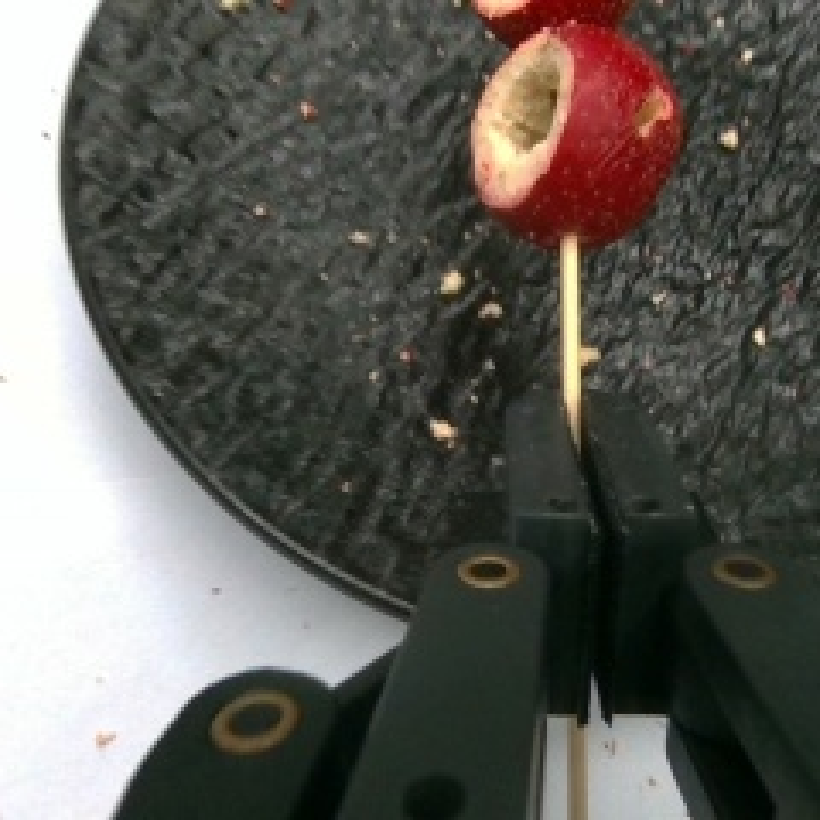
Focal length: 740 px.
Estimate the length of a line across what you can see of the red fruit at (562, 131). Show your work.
Actual size ~ 3.0 cm
Endpoints: (485, 88), (661, 186)
Size in pixels = sqrt((661 - 485)**2 + (186 - 88)**2) = 201 px
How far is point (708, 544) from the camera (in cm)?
8.1
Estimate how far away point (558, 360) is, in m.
0.141
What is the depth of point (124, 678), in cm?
12.4
